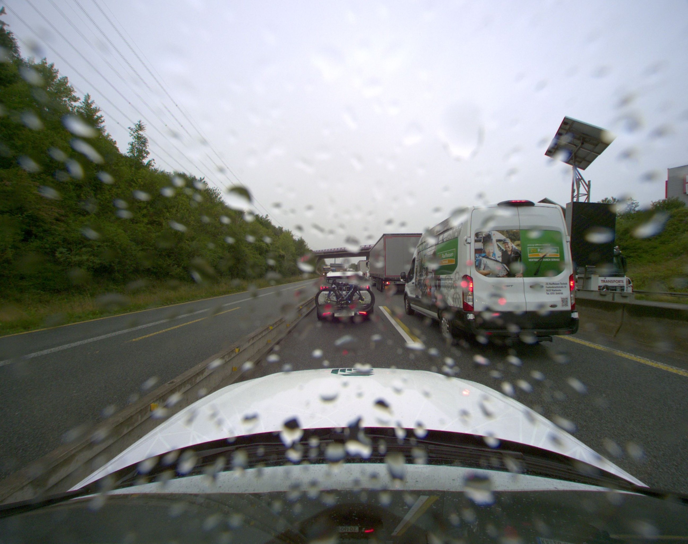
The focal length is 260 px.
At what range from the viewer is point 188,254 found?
820 inches

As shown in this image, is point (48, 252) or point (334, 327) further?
point (48, 252)

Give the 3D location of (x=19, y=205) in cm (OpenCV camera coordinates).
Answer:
(-1337, -262, 1046)

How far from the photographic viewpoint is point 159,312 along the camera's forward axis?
1021 cm

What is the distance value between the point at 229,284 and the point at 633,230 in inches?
1837

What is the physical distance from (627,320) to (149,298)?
18926 millimetres

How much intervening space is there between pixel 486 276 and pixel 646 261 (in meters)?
37.8

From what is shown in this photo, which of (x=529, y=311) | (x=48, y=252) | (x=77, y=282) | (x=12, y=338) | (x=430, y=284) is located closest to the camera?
(x=12, y=338)

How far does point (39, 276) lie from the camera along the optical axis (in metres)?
10.8

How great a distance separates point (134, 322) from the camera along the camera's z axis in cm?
825

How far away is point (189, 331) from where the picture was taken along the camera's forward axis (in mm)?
6761

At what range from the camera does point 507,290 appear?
173 inches

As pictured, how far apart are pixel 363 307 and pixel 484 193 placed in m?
3.99

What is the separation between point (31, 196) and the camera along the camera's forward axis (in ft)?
34.7

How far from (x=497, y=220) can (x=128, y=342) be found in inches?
313

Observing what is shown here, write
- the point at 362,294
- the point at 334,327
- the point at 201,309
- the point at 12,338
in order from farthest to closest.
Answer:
the point at 201,309 > the point at 362,294 > the point at 334,327 > the point at 12,338

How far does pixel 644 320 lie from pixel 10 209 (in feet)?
72.3

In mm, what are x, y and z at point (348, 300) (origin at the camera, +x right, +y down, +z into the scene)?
(4, 830, 7240)

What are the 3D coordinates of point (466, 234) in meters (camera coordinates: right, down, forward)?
(2.09, -0.62, 4.57)

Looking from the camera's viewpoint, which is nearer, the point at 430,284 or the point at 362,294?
the point at 430,284

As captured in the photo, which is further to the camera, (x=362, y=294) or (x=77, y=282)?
(x=77, y=282)

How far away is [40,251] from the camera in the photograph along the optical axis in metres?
11.2

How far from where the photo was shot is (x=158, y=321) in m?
8.42
